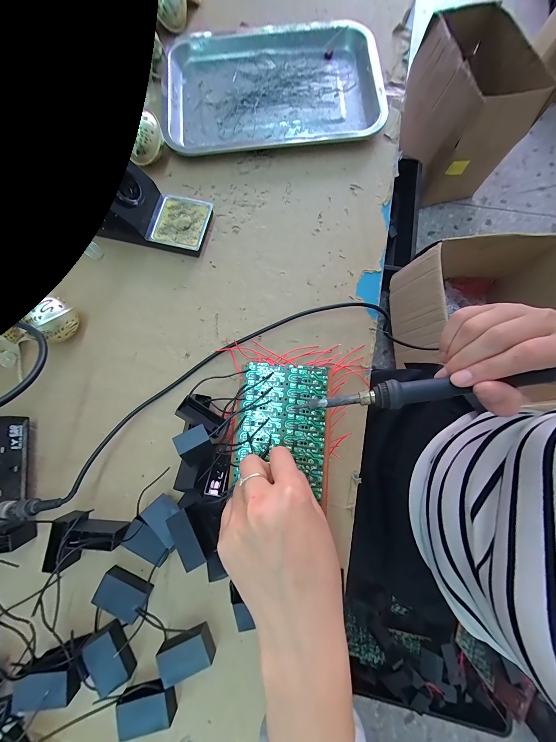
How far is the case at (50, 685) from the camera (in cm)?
23.9
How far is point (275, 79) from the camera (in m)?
0.364
